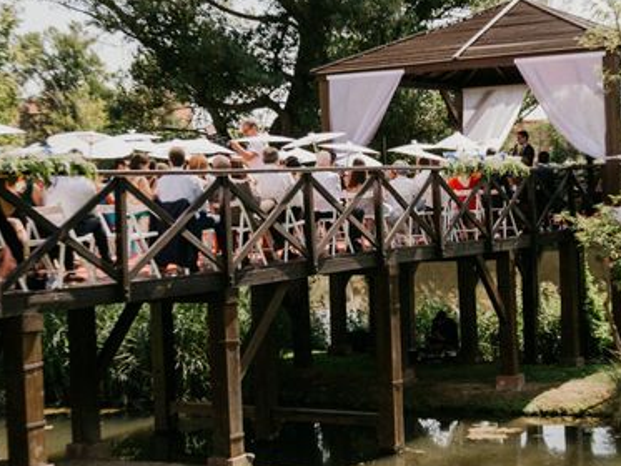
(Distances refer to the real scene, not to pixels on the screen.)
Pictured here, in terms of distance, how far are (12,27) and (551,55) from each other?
45.1 ft

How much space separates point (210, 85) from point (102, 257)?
1556 centimetres

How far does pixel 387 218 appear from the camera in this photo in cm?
1665

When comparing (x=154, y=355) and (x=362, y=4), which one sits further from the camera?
(x=362, y=4)

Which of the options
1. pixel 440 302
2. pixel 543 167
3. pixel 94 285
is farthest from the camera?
pixel 440 302

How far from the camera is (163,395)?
17957 millimetres

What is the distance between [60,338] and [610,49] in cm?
1079

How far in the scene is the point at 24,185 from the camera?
39.2 feet

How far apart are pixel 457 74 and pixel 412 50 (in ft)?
8.94

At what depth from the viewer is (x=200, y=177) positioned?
42.5 feet

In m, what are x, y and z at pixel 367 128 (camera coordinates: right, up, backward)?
(1.03, 1.90, -21.17)

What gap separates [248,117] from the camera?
30.2 meters

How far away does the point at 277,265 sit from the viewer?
1382 cm

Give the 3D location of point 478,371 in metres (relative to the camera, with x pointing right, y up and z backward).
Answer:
(2.92, -2.41, -20.24)

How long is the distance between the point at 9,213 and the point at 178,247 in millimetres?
2309

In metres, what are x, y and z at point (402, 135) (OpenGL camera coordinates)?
(2.23, 2.37, -28.21)

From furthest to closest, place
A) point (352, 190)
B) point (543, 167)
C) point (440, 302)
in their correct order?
point (440, 302) → point (543, 167) → point (352, 190)

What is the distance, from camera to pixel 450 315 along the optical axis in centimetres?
2327

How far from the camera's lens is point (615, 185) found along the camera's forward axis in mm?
18780

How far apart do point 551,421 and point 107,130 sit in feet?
61.2

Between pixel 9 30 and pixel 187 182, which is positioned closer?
pixel 187 182

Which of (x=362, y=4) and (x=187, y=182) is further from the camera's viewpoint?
(x=362, y=4)

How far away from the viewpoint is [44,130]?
33840mm
